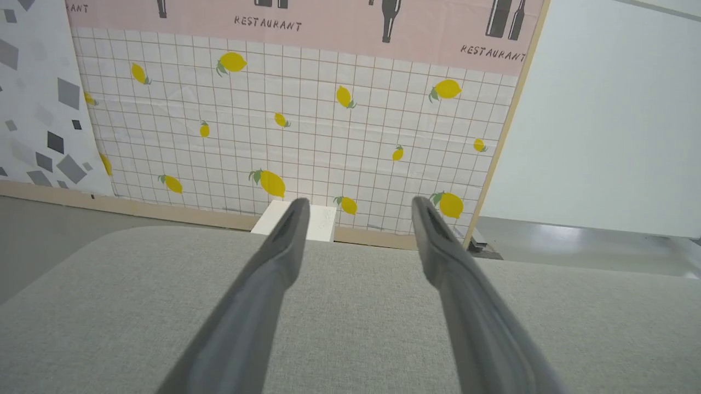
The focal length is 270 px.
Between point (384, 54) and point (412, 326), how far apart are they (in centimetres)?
65.2

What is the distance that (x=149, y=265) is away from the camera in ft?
1.008

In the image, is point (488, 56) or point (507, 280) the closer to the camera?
point (507, 280)

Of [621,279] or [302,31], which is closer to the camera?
[621,279]

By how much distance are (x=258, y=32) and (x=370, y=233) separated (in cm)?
68.9

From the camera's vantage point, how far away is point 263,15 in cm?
66.4

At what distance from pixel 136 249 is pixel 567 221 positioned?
139.3 centimetres

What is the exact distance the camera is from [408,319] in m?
0.268

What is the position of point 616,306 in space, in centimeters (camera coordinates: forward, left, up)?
(31.6, -33.7, -15.2)

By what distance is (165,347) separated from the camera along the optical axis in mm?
218

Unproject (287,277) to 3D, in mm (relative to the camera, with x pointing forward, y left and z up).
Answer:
(83, 19, -28)

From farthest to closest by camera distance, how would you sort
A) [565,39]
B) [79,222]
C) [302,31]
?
[79,222] → [565,39] → [302,31]

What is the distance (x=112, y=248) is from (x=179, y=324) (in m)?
0.190

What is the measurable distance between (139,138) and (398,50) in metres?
0.823

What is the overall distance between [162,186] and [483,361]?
3.516 feet

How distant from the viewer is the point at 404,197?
2.832 feet

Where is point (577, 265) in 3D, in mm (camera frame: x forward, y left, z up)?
(962, -855, -296)

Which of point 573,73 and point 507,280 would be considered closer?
point 507,280

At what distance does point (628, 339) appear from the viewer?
10.47 inches

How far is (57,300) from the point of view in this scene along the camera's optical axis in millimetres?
255

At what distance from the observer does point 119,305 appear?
252mm

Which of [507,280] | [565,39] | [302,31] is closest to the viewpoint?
[507,280]

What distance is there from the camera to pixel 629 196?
1019mm
